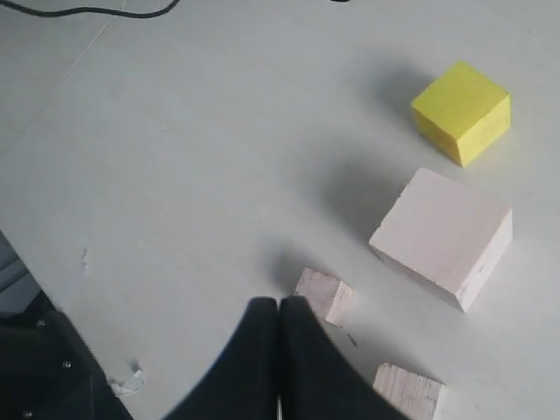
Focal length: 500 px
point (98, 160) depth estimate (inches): 28.6
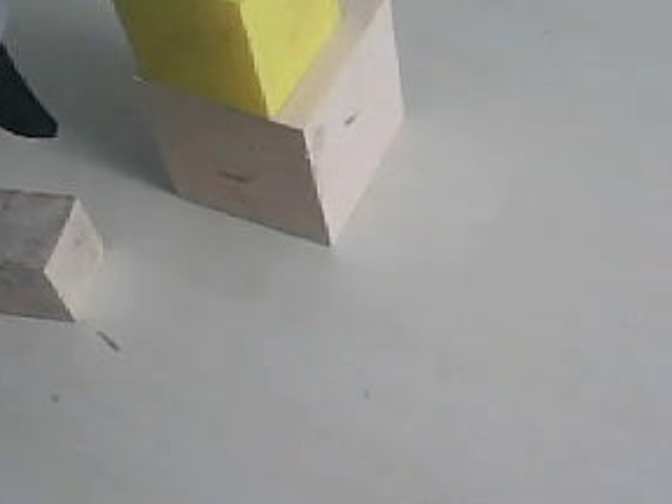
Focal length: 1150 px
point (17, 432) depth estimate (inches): 19.0
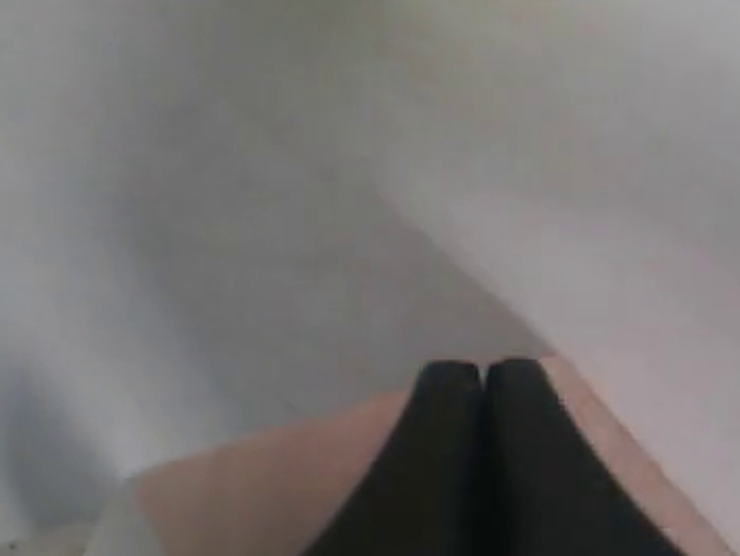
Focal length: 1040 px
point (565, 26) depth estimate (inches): 6.5
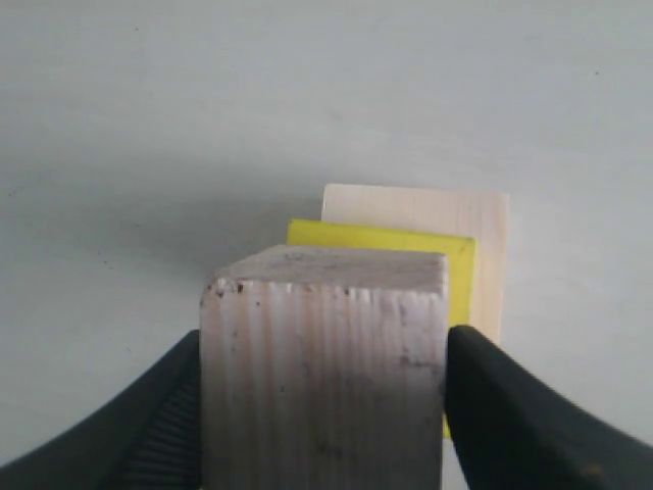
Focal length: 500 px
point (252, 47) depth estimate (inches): 13.3
